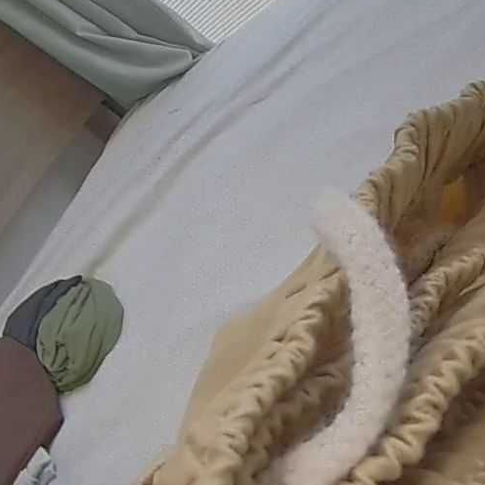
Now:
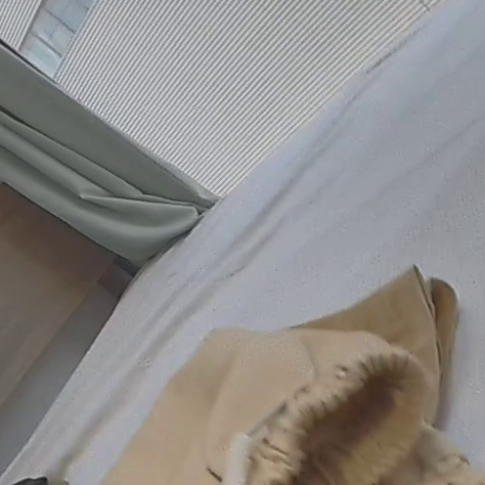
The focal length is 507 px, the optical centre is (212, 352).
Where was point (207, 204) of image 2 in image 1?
[202, 48]
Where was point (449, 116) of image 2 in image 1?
out of view
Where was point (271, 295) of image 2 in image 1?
[304, 115]
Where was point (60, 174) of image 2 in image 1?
[55, 11]
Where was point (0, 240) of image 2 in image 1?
out of view
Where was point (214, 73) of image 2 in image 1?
out of view
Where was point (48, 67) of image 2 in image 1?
out of view
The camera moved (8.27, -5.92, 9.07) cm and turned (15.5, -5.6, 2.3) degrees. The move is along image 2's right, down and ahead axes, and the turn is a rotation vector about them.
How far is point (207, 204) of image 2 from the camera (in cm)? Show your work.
In image 1: (202, 48)
Lens distortion: too large to triangulate
Depth by eye ~ 122.4 cm
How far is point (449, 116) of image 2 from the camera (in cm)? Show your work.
In image 1: out of view, so can't triangulate
Depth by eye ~ 34.4 cm
